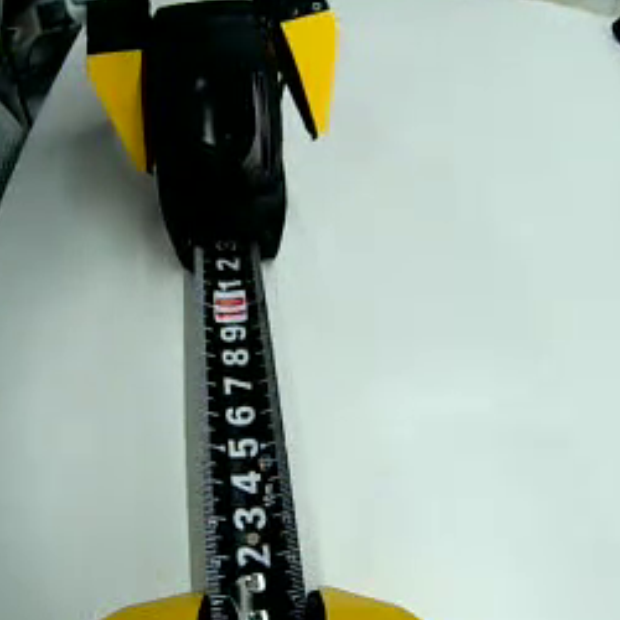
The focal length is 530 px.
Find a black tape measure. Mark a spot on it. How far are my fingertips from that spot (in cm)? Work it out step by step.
Where the fingertips would meet: at (276, 570), depth ≈ 12.5 cm
Black tape measure: at (246, 499), depth ≈ 13.1 cm
Ahead = object depth - fingertip depth = 13.1 - 12.5 = 0.6 cm
Right of the fingertips ≈ -0.8 cm
Down from the fingertips ≈ -1.8 cm
Total distance = sqrt(ahead^2 + right^2 + down^2) = sqrt(0.6^2 + (-0.8)^2 + (-1.8)^2) = 2.1 cm
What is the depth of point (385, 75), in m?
0.297
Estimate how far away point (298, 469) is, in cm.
14.6
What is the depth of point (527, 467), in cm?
14.3
